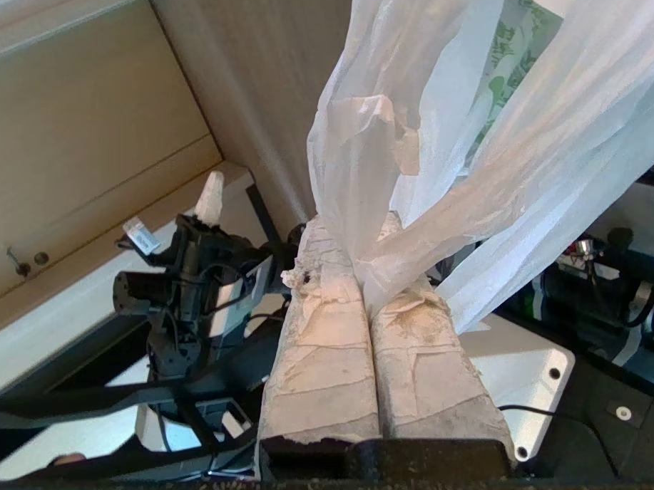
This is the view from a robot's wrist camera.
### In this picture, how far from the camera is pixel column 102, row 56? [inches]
The depth is 77.0 in.

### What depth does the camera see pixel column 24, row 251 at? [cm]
Looks like 196.3 cm.

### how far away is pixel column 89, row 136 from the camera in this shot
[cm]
Looks like 200.4 cm.

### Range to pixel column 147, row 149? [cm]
Roughly 217.2 cm.

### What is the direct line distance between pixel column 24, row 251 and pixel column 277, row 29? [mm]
About 1485 mm, straight-line.

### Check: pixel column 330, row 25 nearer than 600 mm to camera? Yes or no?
no

